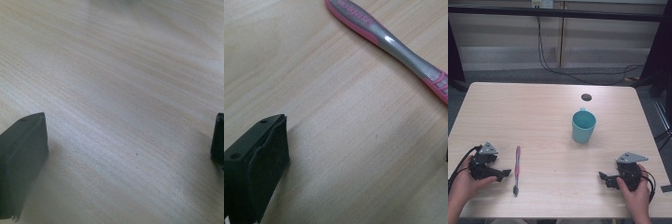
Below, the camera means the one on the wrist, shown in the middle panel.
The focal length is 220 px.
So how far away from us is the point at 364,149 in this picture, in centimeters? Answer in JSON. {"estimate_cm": 10.5}
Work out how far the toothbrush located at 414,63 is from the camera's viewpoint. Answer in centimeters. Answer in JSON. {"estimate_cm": 11.4}
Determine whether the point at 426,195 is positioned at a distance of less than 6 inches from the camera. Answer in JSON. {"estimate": true}
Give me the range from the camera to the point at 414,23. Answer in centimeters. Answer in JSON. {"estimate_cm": 13.5}
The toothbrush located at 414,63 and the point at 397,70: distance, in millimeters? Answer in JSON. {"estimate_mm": 11}
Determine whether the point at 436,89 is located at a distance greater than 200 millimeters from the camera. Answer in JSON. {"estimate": false}
